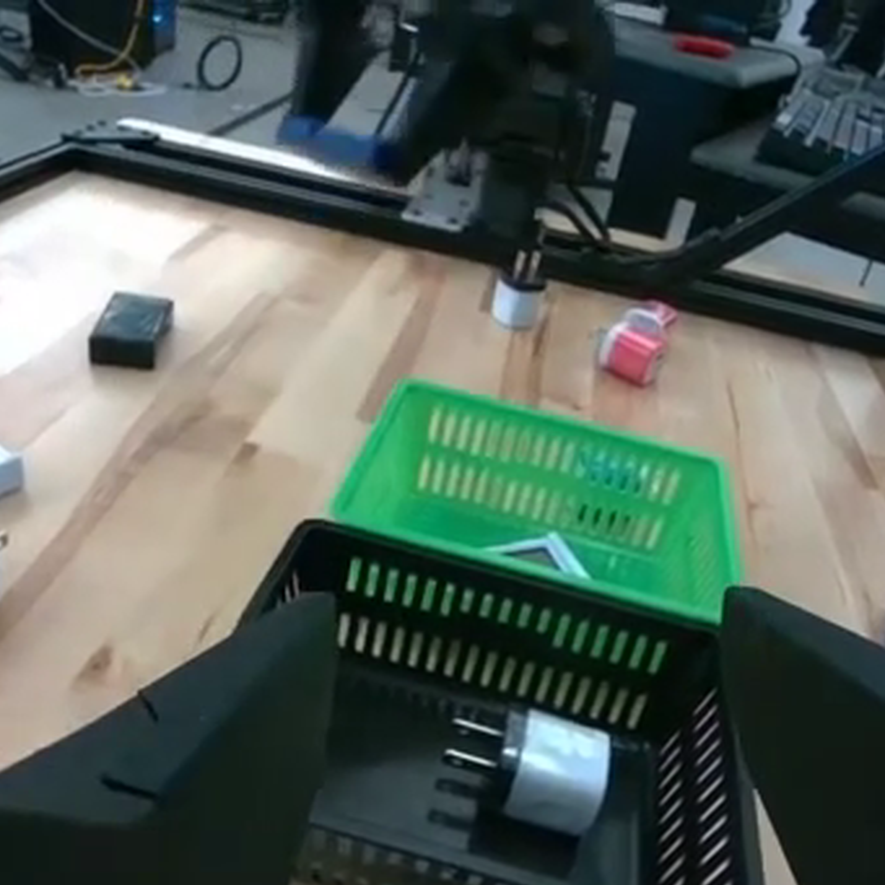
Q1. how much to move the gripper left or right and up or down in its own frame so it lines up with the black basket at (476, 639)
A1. 0.004 m to the left, 0.100 m down

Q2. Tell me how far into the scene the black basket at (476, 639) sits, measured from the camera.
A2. 0.296 m

